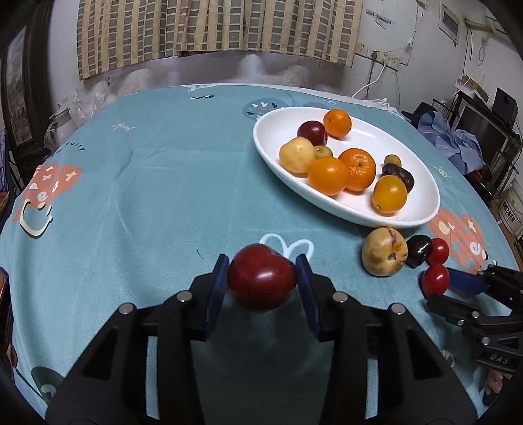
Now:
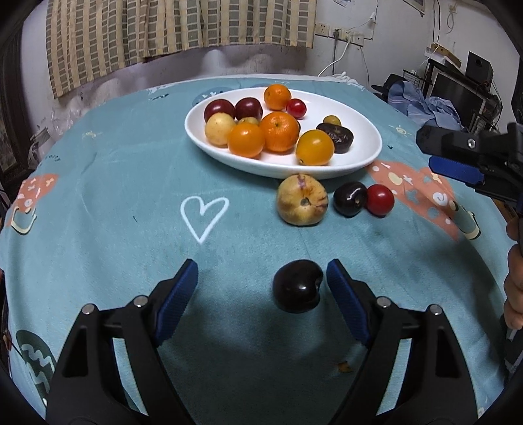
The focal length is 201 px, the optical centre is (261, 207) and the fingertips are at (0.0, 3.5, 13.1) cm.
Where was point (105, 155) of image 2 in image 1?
[144, 156]
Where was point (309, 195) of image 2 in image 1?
[397, 251]
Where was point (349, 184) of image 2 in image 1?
[419, 237]
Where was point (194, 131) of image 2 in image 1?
[266, 151]
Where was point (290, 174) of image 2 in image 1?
[378, 224]
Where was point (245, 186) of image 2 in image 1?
[326, 228]
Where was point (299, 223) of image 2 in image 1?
[381, 274]
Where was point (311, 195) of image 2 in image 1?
[398, 251]
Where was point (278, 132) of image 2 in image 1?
[360, 173]
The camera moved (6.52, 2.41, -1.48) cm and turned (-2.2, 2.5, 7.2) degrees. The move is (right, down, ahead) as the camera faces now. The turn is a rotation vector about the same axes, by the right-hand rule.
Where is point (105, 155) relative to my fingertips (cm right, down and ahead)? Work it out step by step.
In image 1: (144, 156)
Lens distortion: too large to triangulate
Depth by eye ~ 22.0 cm
Right of the camera ~ -22.7 cm
Down from the camera ~ -7.5 cm
From the fingertips = (right, down, depth) - fingertips = (-22.7, -7.5, 22.0) - (0.0, 3.5, 13.1) = (-22.7, -11.0, 8.9) cm
Would closing now pinch that exact spot? no
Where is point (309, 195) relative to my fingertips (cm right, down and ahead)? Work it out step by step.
In image 1: (397, 251)
Lens distortion: too large to triangulate
Depth by eye ~ 14.5 cm
Right of the camera = (x - centre x) * depth / focal length = (309 - 261) * 14.5 / 201 = 3.5 cm
Down from the camera = (y - centre y) * depth / focal length = (195 - 207) * 14.5 / 201 = -0.9 cm
From the fingertips = (right, down, depth) - fingertips = (3.5, -0.9, 14.5) - (0.0, 3.5, 13.1) = (3.5, -4.4, 1.4) cm
Would closing now pinch that exact spot? no
